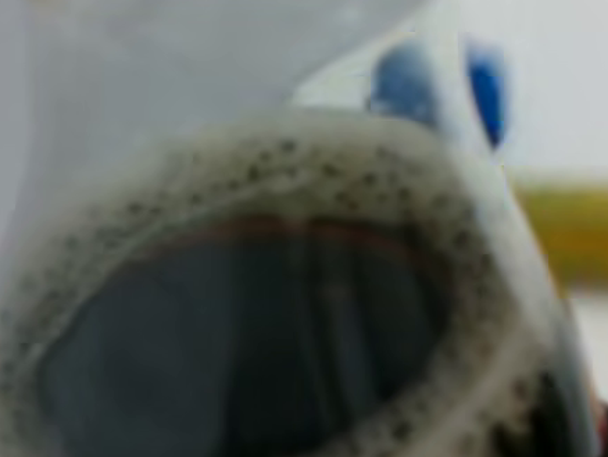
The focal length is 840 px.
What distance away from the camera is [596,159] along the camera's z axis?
0.505m

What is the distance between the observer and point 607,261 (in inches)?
17.56

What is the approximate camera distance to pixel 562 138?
0.523 metres

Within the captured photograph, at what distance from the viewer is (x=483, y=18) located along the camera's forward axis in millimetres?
627

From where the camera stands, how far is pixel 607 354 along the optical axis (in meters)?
0.410

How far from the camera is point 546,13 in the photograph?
24.46 inches

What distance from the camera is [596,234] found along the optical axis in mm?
459

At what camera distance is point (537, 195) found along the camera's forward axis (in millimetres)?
487

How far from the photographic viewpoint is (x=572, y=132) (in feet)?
1.722
